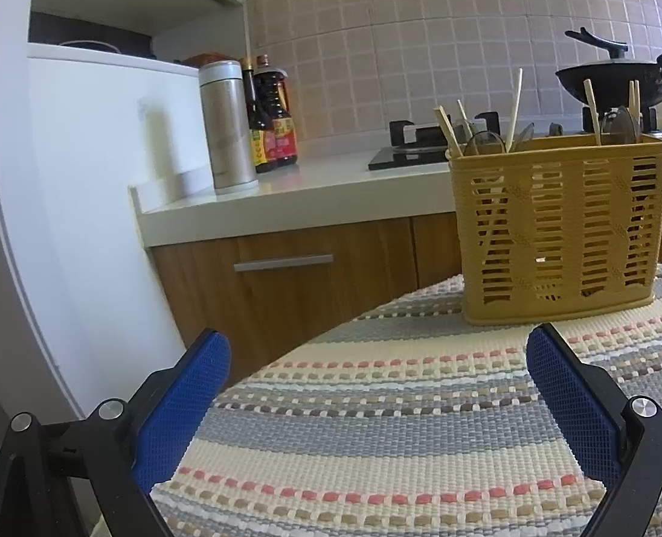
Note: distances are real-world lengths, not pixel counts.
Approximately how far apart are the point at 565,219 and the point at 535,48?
0.882 meters

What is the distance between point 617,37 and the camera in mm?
698

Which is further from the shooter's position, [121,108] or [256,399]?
[121,108]

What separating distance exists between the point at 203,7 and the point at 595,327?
3.723 feet

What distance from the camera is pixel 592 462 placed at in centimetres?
5.9

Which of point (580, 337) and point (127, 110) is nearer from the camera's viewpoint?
point (580, 337)

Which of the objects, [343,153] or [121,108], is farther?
[343,153]

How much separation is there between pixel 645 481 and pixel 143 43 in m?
1.309

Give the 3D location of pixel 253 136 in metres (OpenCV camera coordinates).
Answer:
(-0.174, -0.284, 0.764)

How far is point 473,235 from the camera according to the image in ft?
0.894

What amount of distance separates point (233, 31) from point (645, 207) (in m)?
1.077

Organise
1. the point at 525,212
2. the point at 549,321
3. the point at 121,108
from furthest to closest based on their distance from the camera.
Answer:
1. the point at 121,108
2. the point at 549,321
3. the point at 525,212

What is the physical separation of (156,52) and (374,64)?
0.709m

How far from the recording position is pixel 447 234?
45.4 centimetres

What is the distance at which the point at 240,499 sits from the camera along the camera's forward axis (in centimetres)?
18.8

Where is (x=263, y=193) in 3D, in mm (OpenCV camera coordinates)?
(-88, -94, 464)

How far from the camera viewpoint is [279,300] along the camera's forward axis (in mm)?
532

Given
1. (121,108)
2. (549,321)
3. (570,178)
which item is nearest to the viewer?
(570,178)

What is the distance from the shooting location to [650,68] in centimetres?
42.1

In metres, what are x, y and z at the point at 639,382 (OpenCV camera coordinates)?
(0.202, 0.085, 0.178)

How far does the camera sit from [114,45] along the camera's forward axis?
0.780m

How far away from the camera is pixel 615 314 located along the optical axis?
0.813ft

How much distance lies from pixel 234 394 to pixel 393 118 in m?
0.869
